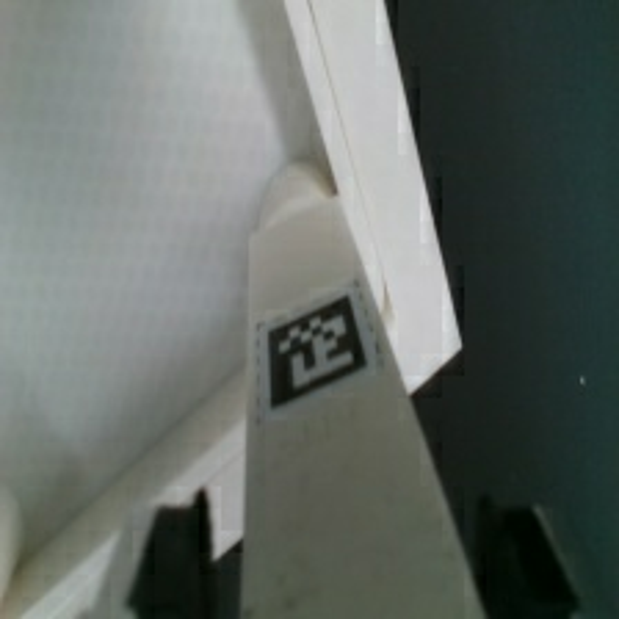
| camera-to-surface at (164, 114) distance | 16.5 cm |
| the surface at (313, 125) distance from lens | 17.0 cm |
| depth at the surface at (150, 294) | 18.1 cm |
| distance from the surface at (150, 294) to the surface at (153, 255) | 1.0 cm |
| estimated depth of the surface at (122, 56) | 15.9 cm |
| camera range to the surface at (153, 255) | 17.7 cm |
| estimated depth of the surface at (584, 169) | 18.6 cm |
